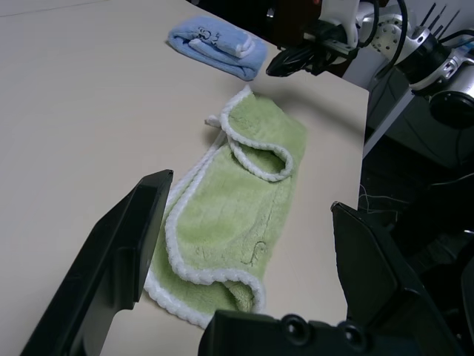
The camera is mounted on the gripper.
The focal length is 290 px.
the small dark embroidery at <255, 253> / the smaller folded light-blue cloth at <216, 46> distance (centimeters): 38.8
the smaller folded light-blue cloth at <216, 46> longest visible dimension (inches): 6.4
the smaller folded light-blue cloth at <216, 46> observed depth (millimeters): 498
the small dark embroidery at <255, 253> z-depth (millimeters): 242
